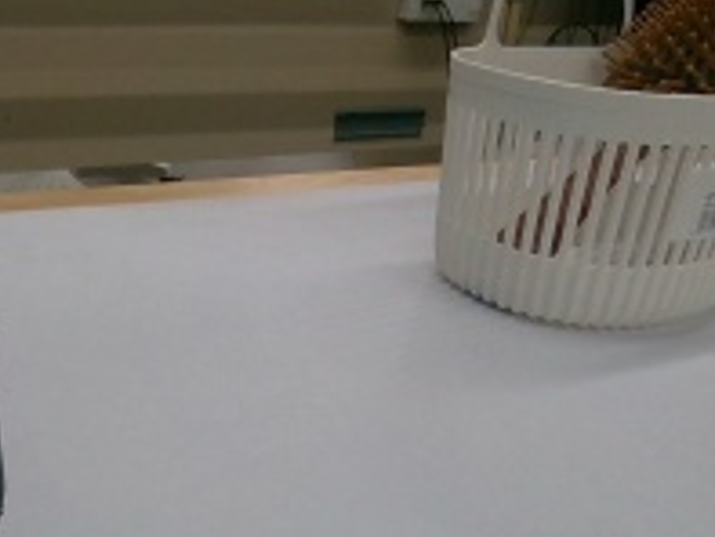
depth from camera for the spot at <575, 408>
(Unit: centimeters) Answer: 28.8 centimeters
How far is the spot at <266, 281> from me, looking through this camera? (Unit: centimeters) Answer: 36.3 centimeters
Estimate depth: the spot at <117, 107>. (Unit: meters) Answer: 1.436 meters
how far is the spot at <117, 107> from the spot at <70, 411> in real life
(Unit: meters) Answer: 1.279 meters
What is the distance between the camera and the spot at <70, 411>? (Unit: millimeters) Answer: 255 millimeters
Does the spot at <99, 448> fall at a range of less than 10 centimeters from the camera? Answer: no
